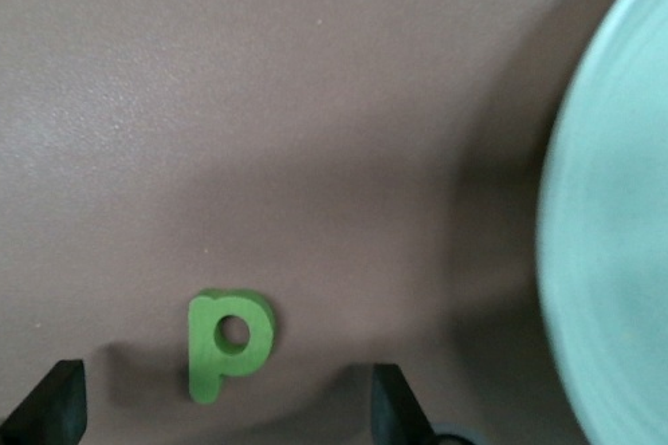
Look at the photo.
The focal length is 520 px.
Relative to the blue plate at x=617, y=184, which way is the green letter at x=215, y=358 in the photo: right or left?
left

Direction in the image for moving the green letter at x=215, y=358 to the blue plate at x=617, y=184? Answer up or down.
up

